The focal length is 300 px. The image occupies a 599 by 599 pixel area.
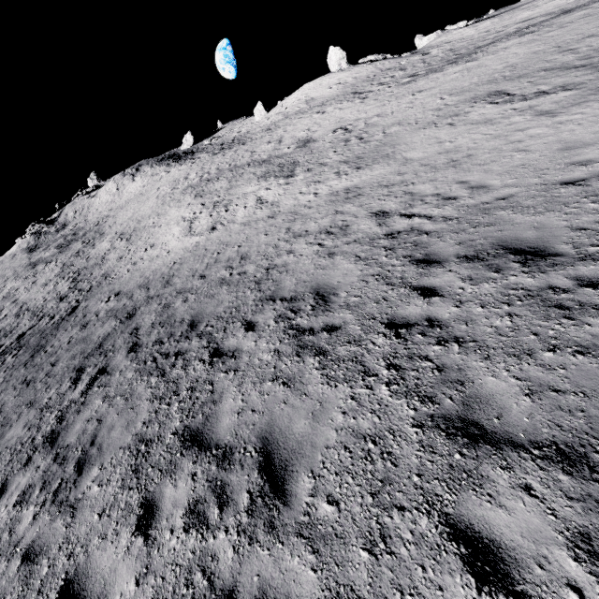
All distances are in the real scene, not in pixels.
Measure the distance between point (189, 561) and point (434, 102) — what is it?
73.1 feet

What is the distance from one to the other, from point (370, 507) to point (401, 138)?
55.4 ft

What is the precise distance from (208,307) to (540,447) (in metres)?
8.45

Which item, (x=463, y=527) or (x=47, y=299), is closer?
(x=463, y=527)

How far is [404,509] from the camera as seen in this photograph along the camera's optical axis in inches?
120

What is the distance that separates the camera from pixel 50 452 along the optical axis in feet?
20.7

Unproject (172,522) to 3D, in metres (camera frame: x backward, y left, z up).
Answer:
(-3.95, 1.67, -2.94)

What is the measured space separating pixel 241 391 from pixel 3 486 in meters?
5.28

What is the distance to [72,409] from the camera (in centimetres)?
743

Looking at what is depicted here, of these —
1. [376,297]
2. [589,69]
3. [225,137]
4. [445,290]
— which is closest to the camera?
[445,290]

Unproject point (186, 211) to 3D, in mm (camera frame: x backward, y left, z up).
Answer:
(-24234, 9126, 7081)

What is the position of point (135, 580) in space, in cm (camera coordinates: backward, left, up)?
(-353, 194, -332)

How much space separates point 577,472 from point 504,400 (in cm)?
89

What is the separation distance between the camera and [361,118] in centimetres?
2239

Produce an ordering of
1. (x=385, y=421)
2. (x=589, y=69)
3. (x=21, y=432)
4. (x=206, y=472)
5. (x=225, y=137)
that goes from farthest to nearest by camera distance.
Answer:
(x=225, y=137), (x=589, y=69), (x=21, y=432), (x=206, y=472), (x=385, y=421)

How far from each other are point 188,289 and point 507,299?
1031 cm

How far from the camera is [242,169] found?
1064 inches

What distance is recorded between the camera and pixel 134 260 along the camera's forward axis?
768 inches

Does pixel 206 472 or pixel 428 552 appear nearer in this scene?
pixel 428 552

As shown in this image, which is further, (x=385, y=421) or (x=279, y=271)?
(x=279, y=271)

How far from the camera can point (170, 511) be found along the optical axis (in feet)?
13.4

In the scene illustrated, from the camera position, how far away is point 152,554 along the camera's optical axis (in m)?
3.71

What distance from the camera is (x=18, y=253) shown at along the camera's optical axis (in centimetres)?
3981
